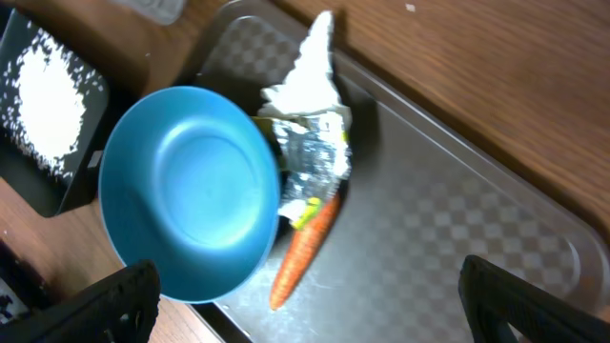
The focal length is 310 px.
Query: Direction check: does moving the wide blue bowl @ (189, 177) to the carrot mean going left or right in the image?
Result: right
Query: which direction does the black tray @ (439, 206) need to go to line up with the gripper, right or left as seen in the picture?
Result: left
Query: For moving the carrot to the wide blue bowl @ (189, 177), state the direction in the image: up or down.
Result: up
